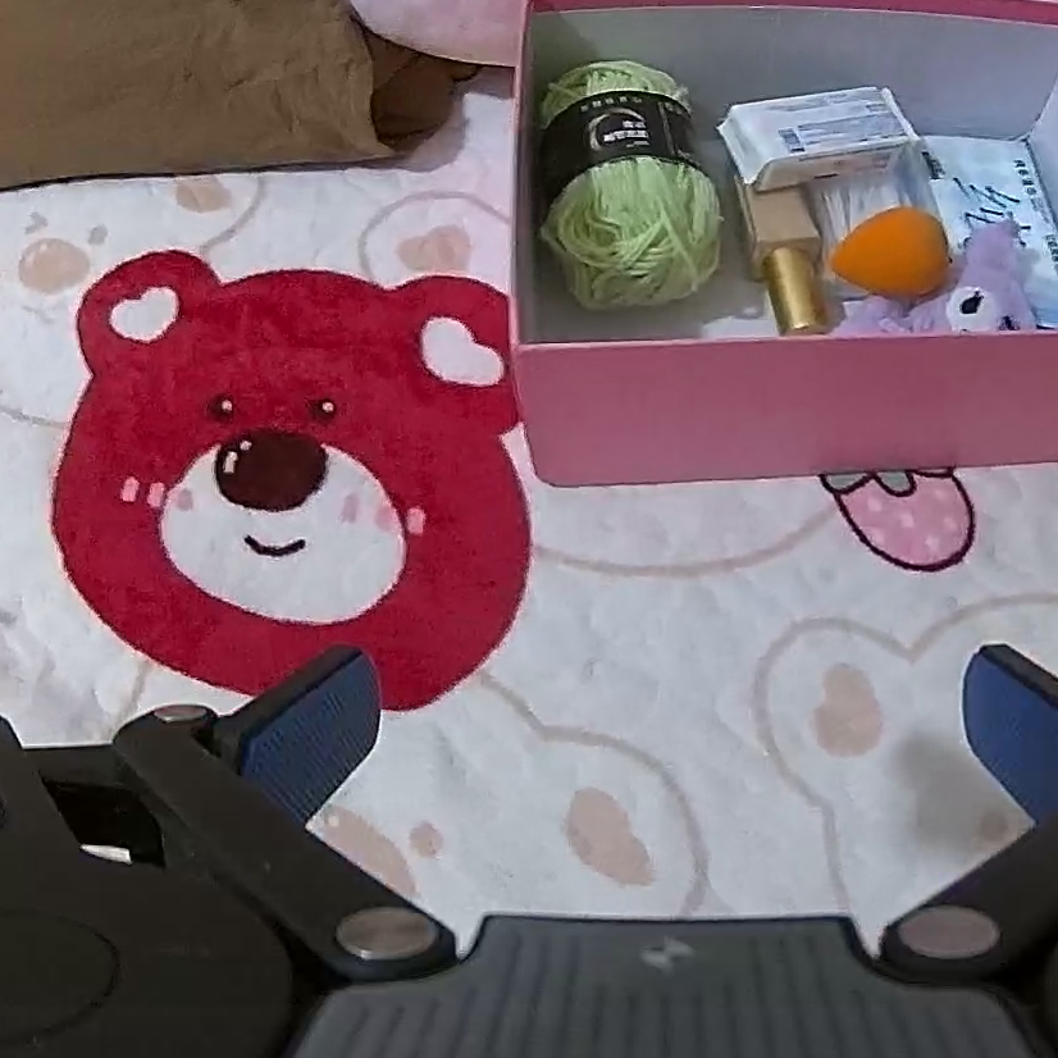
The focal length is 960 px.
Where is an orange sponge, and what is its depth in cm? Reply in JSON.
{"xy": [890, 250], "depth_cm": 39.9}
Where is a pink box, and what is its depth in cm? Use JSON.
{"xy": [856, 413], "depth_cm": 36.2}
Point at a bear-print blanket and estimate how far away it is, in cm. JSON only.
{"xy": [269, 477], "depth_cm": 39.0}
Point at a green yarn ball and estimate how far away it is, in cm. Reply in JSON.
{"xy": [629, 201], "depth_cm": 39.4}
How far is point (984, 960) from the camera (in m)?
0.05
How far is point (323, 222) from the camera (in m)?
0.46
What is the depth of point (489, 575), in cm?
37.9
